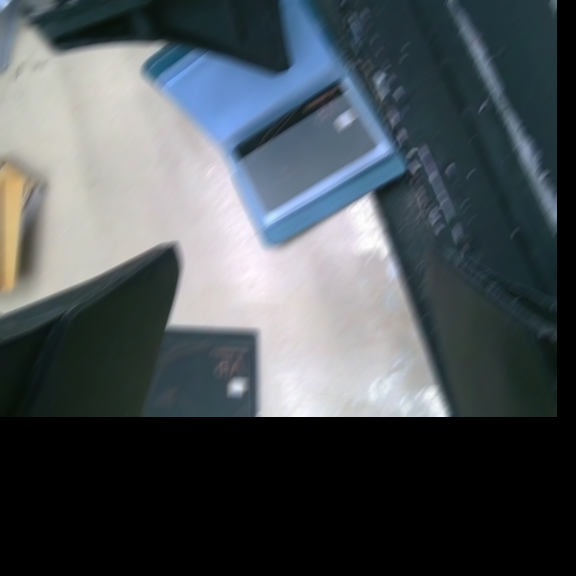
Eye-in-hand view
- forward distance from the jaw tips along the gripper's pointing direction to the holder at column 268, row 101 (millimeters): 142
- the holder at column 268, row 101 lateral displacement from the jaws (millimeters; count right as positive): -26
